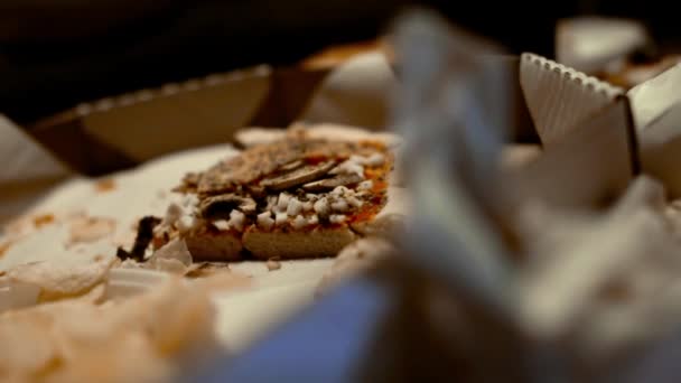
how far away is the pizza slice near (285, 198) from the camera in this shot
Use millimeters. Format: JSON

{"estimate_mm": 438}

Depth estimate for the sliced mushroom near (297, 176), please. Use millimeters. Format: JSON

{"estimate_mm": 446}

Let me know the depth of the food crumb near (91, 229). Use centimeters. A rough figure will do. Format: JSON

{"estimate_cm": 49}

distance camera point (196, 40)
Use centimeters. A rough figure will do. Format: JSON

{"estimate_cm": 68}

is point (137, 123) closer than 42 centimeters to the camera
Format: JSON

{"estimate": false}

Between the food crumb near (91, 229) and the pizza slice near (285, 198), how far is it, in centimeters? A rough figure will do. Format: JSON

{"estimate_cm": 11}

